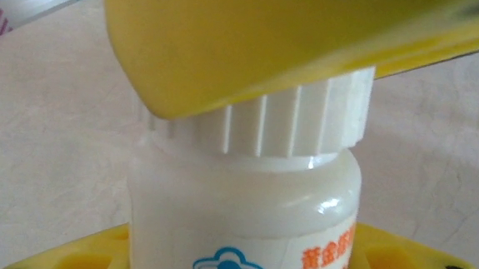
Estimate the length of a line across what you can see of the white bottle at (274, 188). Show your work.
Real span ≈ 4.1 cm
Endpoints: (130, 188), (359, 188)
Span in pixels = 359 - 130 = 229 px
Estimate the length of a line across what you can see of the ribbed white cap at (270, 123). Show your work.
Real span ≈ 3.4 cm
Endpoints: (169, 139), (367, 108)
Span in pixels = √((367 - 169)² + (139 - 108)²) = 200 px
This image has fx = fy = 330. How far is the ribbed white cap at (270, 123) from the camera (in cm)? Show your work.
Distance = focal length × real span / span in pixels = 330 × 3.4 / 200 = 5.6 cm
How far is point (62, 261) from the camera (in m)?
0.065
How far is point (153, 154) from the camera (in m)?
0.056
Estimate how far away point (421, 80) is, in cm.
37.3
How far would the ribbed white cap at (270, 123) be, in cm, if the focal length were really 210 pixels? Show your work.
Distance = focal length × real span / span in pixels = 210 × 3.4 / 200 = 3.6 cm
